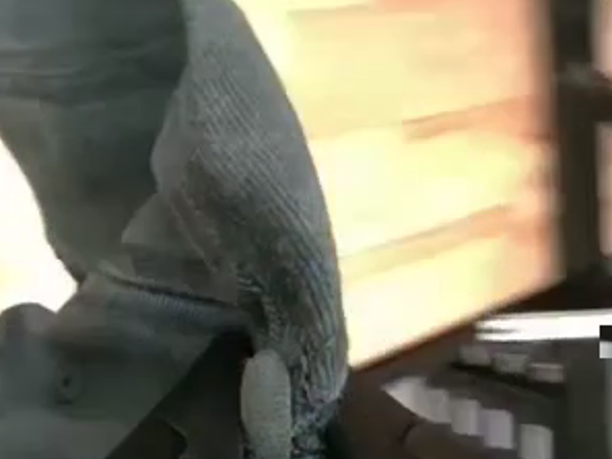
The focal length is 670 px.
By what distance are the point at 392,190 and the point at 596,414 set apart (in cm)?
40.1

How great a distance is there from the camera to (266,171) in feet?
0.302

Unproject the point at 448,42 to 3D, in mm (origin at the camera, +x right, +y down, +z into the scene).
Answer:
(119, -164, 617)

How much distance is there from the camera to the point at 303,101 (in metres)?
0.516

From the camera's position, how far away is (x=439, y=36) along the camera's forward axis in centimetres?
61.0

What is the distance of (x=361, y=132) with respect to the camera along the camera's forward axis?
0.560 m

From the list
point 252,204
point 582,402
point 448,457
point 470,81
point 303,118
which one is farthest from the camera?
point 582,402

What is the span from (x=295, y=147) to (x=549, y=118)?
2.238 ft

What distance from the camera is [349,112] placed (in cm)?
54.8

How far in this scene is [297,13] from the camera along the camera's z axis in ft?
1.662

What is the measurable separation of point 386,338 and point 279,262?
0.527 meters

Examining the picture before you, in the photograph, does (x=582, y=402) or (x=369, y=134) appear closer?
(x=369, y=134)

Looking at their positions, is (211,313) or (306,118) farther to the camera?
(306,118)

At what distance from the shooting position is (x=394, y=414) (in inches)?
3.01

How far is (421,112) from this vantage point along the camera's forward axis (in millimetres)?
604

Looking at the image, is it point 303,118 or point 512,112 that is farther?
point 512,112

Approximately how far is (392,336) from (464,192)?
15.2 cm

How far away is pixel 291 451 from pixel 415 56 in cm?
55.2

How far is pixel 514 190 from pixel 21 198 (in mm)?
490

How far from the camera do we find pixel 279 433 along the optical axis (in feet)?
0.252

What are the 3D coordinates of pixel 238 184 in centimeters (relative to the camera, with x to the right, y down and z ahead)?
(-1.0, -0.6, 9.1)

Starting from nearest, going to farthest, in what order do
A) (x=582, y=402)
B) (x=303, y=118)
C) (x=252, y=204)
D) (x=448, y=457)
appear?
1. (x=448, y=457)
2. (x=252, y=204)
3. (x=303, y=118)
4. (x=582, y=402)

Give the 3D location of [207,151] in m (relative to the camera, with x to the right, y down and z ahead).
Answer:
(-0.014, -0.011, 0.092)
